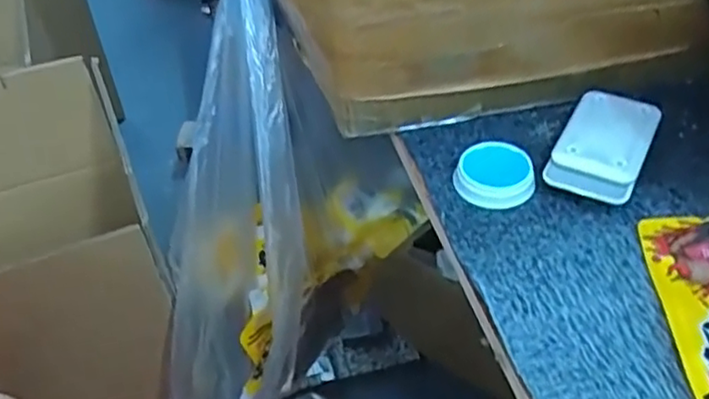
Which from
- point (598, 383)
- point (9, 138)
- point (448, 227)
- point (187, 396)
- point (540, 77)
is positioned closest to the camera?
point (598, 383)

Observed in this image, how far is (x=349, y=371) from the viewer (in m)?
1.149

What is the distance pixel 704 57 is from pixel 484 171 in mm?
266

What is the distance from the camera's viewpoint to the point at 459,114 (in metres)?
0.582

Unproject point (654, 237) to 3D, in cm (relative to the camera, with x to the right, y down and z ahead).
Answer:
(21.3, 2.7, 47.7)

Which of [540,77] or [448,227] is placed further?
[540,77]

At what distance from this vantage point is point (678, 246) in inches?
18.51

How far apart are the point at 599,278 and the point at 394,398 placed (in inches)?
28.25

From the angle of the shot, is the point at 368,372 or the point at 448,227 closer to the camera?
the point at 448,227

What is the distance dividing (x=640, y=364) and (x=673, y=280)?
72mm

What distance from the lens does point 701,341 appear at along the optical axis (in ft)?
1.358

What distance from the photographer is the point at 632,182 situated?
1.641ft

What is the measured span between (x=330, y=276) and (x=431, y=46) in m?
0.402

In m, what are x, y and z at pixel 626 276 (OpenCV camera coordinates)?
(0.188, 0.053, 0.463)

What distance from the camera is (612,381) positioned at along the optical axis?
40.8cm

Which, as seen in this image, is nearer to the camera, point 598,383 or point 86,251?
point 598,383

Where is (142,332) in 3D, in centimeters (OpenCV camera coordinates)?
(-20.8, 13.1, 66.0)

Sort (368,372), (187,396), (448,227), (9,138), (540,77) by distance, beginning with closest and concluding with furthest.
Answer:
(448,227), (540,77), (187,396), (9,138), (368,372)

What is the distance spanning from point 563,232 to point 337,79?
21.7 centimetres

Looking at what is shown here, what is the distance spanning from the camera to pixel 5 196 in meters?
1.004

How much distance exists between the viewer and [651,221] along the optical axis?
1.595ft

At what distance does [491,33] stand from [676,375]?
0.911 feet

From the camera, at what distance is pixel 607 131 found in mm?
520
